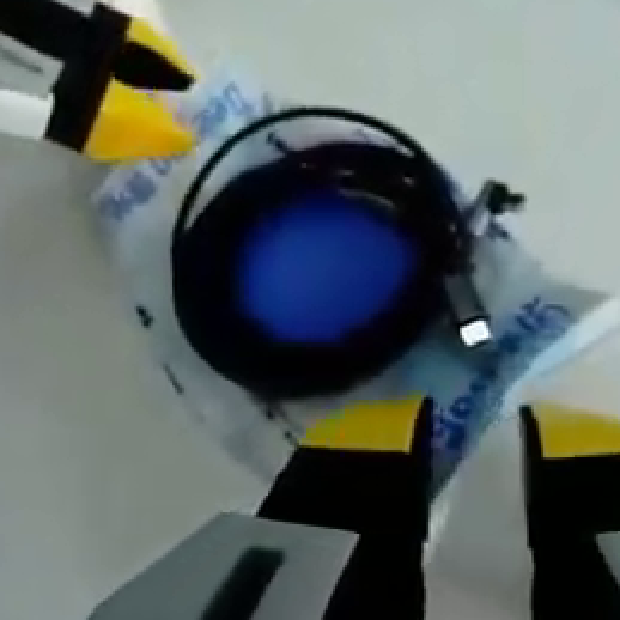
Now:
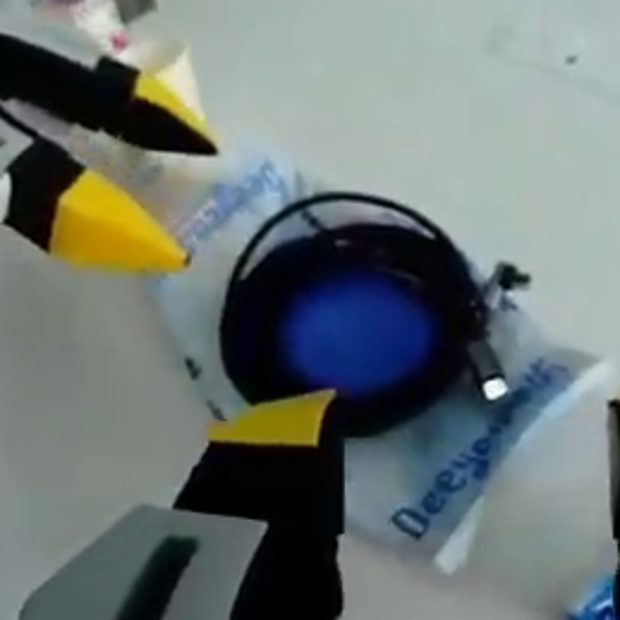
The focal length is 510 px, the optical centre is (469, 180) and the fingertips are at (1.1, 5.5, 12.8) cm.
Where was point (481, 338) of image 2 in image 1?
[461, 272]
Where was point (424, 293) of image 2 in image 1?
[400, 219]
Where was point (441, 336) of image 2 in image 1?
[419, 268]
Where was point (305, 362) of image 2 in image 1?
[265, 307]
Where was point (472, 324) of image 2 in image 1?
[451, 254]
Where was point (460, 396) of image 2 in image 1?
[437, 340]
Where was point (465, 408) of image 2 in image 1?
[442, 354]
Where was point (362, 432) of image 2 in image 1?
[331, 385]
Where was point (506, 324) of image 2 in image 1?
[494, 255]
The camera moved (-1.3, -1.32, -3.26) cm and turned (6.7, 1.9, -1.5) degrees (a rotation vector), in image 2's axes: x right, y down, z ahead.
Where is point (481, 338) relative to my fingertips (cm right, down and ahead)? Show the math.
Same point in image 1: (461, 272)
Lens distortion: small
Without the rotation = (461, 272) rotated by (-6.7, -1.9, 1.5) degrees = (440, 335)
Parallax in x = 440 - 481 = -41 px
Pixels from centre = 440 - 469 = -29 px
Depth = (focal length * move right - pixels from centre * move ahead) / parallax = (510 * (-1.3) - (-29) * (-3.26)) / (-41) = (-663 - 94.54) / (-41) = -757.54 / (-41) = 18.5 cm
Right of the camera ≈ 0.5 cm
Down from the camera ≈ 5.9 cm
From the fingertips = (right, down, depth) - fingertips = (0.5, 5.9, 18.5) - (1.1, 5.5, 12.8) = (-0.6, 0.4, 5.7) cm
Would closing now pinch that exact spot? no
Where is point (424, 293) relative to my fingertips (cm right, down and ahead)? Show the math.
Same point in image 1: (400, 219)
Lens distortion: small
Without the rotation = (400, 219) rotated by (-6.7, -1.9, 1.5) degrees = (380, 278)
Parallax in x = 380 - 424 = -44 px
Pixels from centre = 380 - 469 = -89 px
Depth = (focal length * move right - pixels from centre * move ahead) / parallax = (510 * (-1.3) - (-89) * (-3.26)) / (-44) = (-663 - 290.14) / (-44) = -953.14 / (-44) = 21.7 cm
Right of the camera = (x - centre x) * depth / focal length = (424 - 469) * 21.7 / 510 = -1.9 cm
Down from the camera = (y - centre y) * depth / focal length = (293 - 180) * 21.7 / 510 = 4.8 cm
From the fingertips = (right, down, depth) - fingertips = (-1.9, 4.8, 21.7) - (1.1, 5.5, 12.8) = (-3.0, -0.7, 8.9) cm
Would closing now pinch that exact spot? no
